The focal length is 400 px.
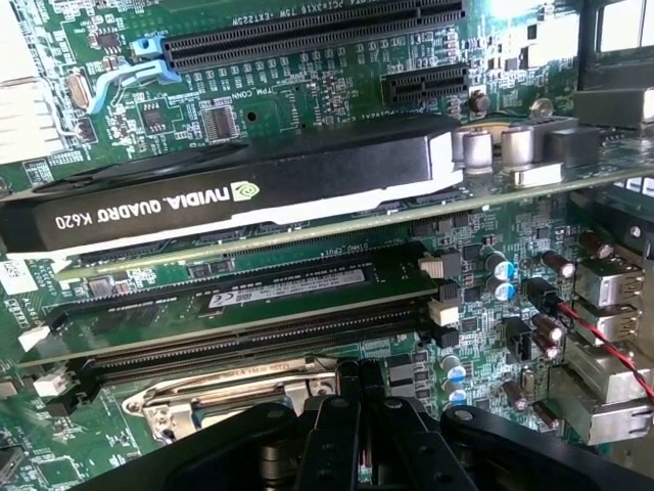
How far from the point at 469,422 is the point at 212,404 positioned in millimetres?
114

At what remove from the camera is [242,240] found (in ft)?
0.240

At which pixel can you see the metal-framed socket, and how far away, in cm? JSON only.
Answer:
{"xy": [240, 394], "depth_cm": 16.9}

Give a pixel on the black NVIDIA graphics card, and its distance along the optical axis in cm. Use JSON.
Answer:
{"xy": [235, 189], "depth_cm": 7.1}

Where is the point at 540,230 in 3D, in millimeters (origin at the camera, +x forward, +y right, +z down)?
(156, 83, -8)

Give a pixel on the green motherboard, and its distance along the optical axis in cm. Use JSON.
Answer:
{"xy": [337, 87], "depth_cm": 13.2}

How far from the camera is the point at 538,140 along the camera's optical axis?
0.085 metres

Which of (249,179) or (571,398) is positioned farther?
(571,398)

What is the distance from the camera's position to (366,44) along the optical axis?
12.8 cm

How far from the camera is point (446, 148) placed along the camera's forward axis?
0.074 metres

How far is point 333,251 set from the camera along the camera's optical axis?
6.04 inches

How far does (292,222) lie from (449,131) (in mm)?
33

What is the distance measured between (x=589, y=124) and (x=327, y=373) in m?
0.130

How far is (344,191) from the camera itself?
0.072m

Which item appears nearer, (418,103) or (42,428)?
(418,103)

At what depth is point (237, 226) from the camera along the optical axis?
2.98 inches

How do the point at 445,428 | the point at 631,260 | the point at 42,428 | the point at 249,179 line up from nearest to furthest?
the point at 249,179
the point at 445,428
the point at 631,260
the point at 42,428

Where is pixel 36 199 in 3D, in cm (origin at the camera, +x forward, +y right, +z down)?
(7.1, -5.2, -0.9)

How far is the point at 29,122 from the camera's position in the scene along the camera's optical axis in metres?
0.118

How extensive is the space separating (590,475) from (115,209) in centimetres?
9.9
